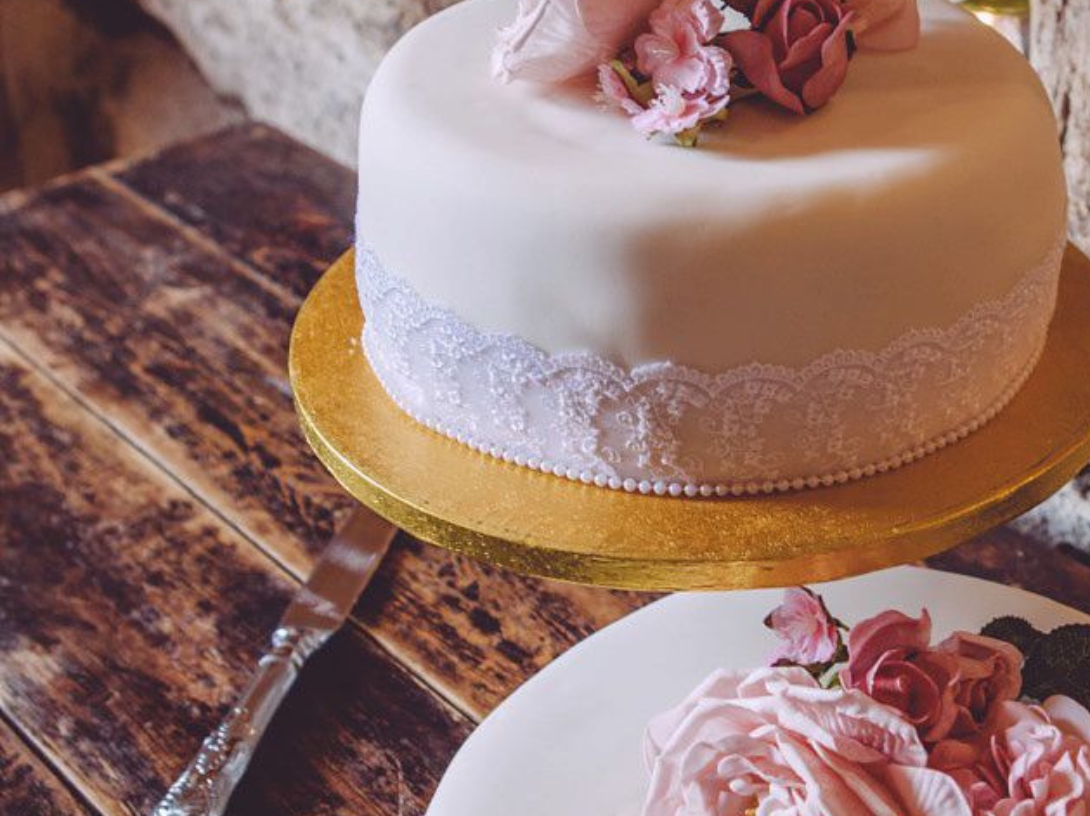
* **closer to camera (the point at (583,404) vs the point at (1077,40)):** the point at (583,404)
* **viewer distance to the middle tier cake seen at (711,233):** 78.3 cm
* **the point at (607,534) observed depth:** 79.4 cm
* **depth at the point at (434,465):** 84.1 cm
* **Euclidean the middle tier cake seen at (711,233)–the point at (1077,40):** 39.7 cm
